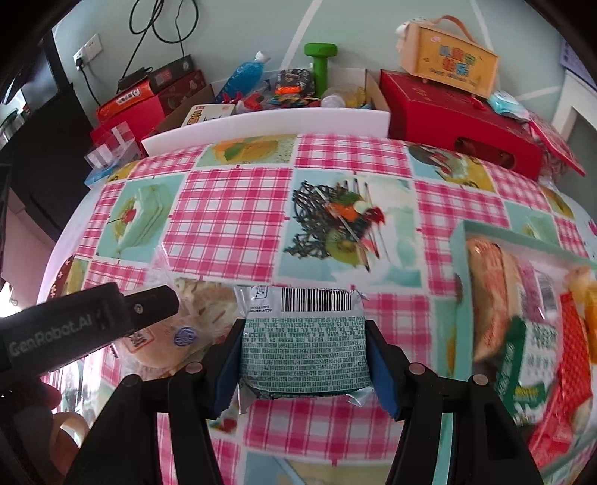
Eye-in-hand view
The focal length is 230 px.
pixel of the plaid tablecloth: x=231, y=209
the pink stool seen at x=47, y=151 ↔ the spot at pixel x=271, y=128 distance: not in the image
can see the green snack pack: Y
